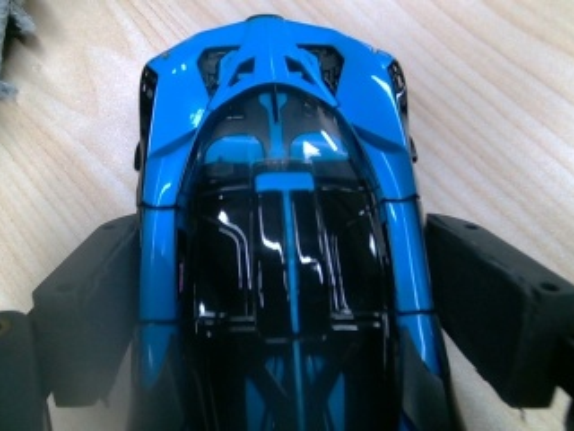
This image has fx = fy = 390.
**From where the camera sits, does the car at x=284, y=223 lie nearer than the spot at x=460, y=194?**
Yes

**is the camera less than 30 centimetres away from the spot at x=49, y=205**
Yes

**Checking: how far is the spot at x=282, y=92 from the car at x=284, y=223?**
4.1 centimetres

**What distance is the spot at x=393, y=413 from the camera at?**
6.4 centimetres

